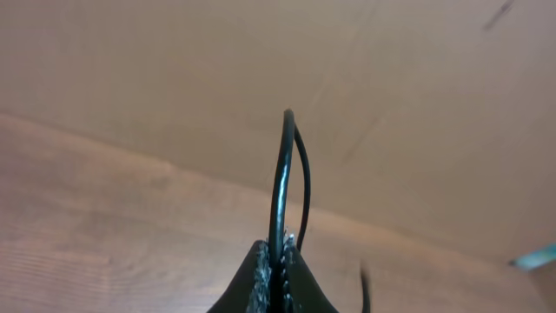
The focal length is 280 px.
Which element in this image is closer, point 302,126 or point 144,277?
point 144,277

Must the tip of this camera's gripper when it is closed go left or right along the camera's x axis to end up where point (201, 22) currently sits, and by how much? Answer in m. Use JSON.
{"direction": "left", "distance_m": 0.129}

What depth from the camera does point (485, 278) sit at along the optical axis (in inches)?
31.64

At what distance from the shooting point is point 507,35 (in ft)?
1.45

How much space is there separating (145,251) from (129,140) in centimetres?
27.1

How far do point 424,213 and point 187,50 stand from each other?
2.275ft

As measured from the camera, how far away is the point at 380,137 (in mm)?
595

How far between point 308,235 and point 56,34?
2.139 ft

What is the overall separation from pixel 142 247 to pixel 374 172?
519 mm

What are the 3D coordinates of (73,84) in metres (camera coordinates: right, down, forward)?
(-0.418, -0.147, 0.567)

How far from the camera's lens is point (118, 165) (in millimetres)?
631

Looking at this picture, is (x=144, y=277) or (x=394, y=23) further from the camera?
(x=144, y=277)

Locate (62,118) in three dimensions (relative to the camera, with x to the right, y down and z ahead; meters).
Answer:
(-0.489, -0.087, 0.630)

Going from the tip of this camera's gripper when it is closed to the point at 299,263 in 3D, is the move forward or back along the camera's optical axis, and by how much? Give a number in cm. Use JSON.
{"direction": "back", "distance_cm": 2.0}

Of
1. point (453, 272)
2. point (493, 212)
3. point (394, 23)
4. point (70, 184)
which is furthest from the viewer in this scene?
point (453, 272)

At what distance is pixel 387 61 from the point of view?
48.6 cm

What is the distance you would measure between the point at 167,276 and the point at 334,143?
420mm

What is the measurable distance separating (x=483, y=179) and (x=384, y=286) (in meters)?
0.34

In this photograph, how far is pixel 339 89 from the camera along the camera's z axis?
530 mm

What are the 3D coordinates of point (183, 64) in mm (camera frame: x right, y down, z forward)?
(-176, -171, 520)

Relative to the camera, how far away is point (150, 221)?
0.57 meters

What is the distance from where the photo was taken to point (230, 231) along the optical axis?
2.036ft

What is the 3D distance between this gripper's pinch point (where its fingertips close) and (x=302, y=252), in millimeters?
587

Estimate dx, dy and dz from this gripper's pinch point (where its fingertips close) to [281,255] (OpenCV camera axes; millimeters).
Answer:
(2, -4, -10)

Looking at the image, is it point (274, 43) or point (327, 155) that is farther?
point (327, 155)

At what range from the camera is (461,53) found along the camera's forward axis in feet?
1.53

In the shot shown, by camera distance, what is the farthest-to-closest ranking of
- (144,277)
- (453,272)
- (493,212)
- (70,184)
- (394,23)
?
(453,272) → (493,212) → (70,184) → (144,277) → (394,23)
